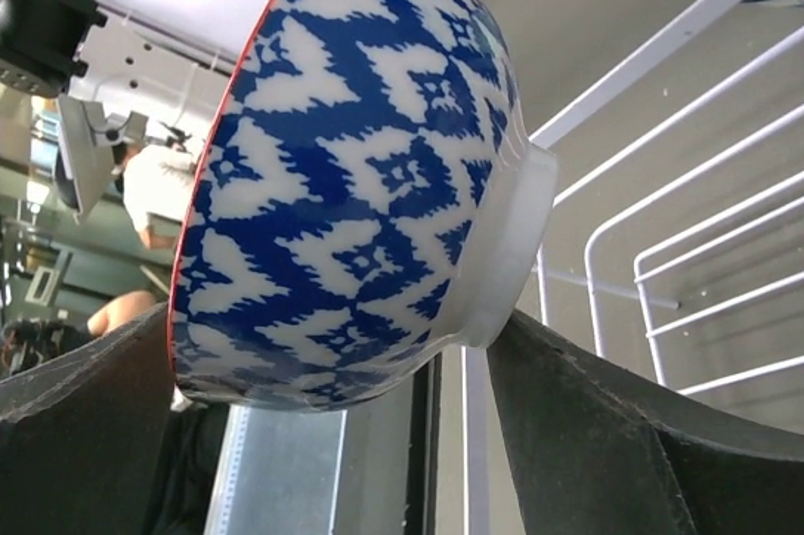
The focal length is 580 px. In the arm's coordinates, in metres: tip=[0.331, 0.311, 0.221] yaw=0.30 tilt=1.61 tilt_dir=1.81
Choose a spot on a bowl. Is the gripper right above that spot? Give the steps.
Bowl: at (368, 212)
Spot straight below the gripper: (789, 465)
Gap right in the picture ≈ 0.052 m (measured parallel to the ground, though from here the point appears left of the landing spot)
Gap up in the picture ≈ -0.021 m (measured parallel to the ground, though from here the point appears above the landing spot)
Picture right, in the arm's axes = (cos(yaw), sin(yaw)) = (cos(0.30), sin(0.30)) = (0.955, 0.296)
Picture up, in the arm's axes = (-sin(yaw), cos(yaw)) = (-0.296, 0.955)
Move = gap right · picture right + gap up · picture up = 0.052 · (0.955, 0.296) + (-0.021) · (-0.296, 0.955) = (0.056, -0.005) m
New position = tip + move = (0.331, 0.311) + (0.056, -0.005) = (0.387, 0.306) m
Length of the move = √(0.056² + (-0.005)²) = 0.056 m
Lined up (within 0.02 m)? 0.056 ≥ 0.02, so no
